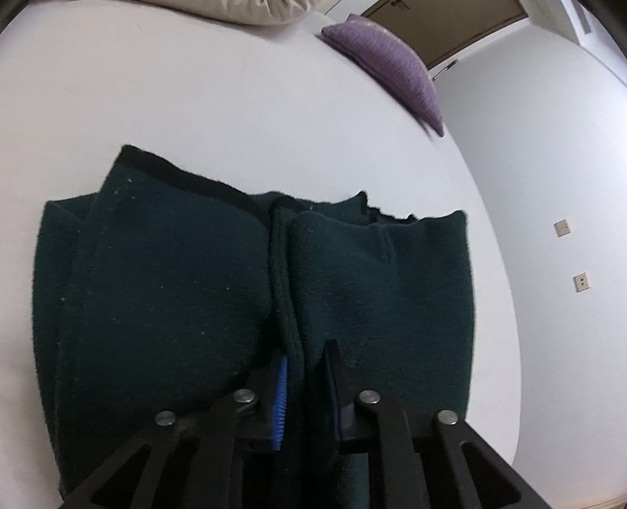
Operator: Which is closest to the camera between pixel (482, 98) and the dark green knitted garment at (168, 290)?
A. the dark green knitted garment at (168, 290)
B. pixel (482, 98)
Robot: A
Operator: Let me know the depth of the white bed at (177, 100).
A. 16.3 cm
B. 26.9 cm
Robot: A
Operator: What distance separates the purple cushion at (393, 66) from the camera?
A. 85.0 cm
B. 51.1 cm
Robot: B
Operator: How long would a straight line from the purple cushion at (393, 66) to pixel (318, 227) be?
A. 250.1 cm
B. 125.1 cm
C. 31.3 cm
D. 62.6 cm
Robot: D
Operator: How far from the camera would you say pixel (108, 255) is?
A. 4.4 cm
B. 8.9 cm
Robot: B
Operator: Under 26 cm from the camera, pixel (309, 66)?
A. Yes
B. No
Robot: B
